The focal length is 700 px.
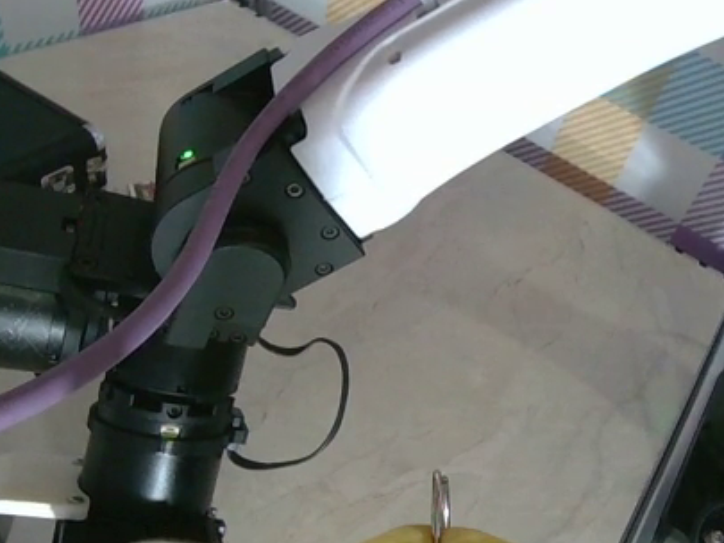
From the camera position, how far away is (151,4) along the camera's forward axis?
2.916 ft

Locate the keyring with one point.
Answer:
[438,501]

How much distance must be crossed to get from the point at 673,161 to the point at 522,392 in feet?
1.265

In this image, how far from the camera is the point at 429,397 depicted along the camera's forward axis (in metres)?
0.506

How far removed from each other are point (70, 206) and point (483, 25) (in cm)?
16.4

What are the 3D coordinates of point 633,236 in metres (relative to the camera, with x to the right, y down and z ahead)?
(0.287, -0.037, 0.718)

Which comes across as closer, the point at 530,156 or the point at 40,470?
the point at 40,470

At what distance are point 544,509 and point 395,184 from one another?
12.02 inches

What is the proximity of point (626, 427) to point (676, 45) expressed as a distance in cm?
37.2

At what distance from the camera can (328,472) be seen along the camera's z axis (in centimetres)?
44.7

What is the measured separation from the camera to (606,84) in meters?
0.224

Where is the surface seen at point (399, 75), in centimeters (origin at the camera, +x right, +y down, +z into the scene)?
(1.2, -6.0, 21.8)

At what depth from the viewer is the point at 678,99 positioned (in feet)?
2.374

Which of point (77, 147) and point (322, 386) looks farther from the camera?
point (77, 147)

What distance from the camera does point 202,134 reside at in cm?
25.1

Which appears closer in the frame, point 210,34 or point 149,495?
point 149,495

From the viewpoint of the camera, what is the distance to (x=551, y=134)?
32.81 inches

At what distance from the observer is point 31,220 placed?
0.262 m
